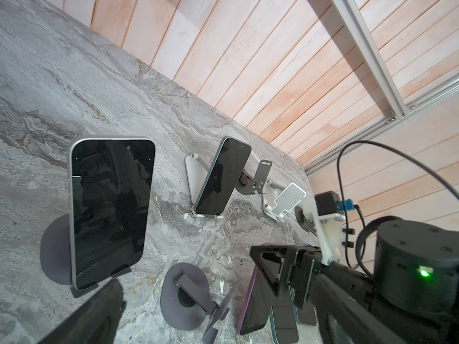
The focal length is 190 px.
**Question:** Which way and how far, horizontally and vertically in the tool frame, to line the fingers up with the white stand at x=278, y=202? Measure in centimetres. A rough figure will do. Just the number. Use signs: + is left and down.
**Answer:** [-17, 20]

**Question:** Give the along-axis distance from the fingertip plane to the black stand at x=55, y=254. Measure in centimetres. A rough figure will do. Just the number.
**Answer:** 10

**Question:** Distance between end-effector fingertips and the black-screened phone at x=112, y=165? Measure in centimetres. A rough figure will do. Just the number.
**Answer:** 13

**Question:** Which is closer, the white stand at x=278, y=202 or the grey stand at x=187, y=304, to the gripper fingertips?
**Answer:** grey stand

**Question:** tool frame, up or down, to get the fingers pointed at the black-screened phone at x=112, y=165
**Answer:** up

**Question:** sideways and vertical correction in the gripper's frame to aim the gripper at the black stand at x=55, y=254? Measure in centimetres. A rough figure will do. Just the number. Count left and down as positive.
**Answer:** [18, 9]

